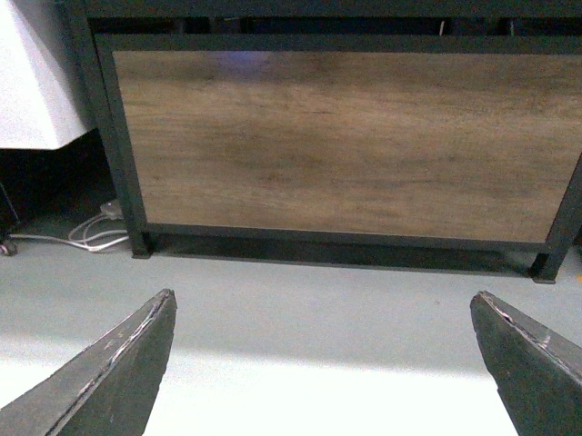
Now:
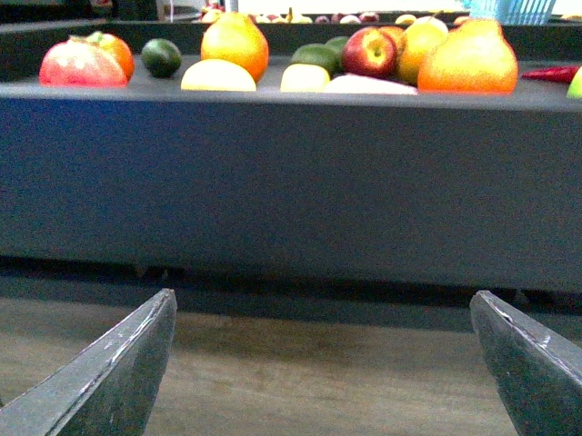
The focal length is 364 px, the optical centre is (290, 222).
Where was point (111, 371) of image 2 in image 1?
on the gripper
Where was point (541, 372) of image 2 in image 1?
on the gripper
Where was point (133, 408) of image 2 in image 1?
on the gripper
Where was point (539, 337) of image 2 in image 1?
on the gripper
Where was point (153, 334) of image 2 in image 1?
on the gripper
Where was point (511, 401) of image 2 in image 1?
on the gripper
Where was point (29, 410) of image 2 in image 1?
on the gripper
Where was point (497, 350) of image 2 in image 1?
on the gripper
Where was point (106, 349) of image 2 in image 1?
on the gripper
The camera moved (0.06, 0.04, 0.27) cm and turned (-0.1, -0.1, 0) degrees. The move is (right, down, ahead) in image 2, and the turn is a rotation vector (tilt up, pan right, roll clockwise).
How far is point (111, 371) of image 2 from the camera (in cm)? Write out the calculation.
In image 1: it moves with the camera, so can't triangulate
Estimated depth: about 6.9 cm
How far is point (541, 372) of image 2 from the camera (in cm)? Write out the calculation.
In image 1: it moves with the camera, so can't triangulate
Estimated depth: about 7.5 cm
